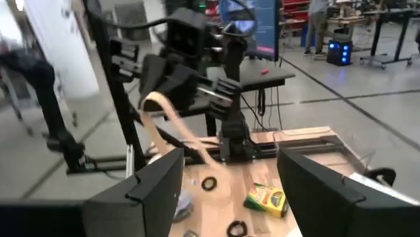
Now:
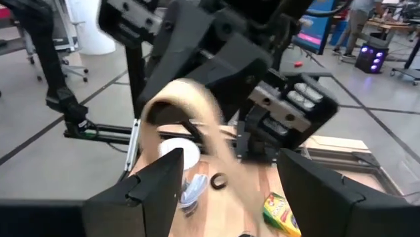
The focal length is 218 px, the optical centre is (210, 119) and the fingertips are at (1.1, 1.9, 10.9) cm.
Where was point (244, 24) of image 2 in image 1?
[182, 59]
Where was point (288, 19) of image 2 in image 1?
[207, 50]
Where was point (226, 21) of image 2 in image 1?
[173, 59]
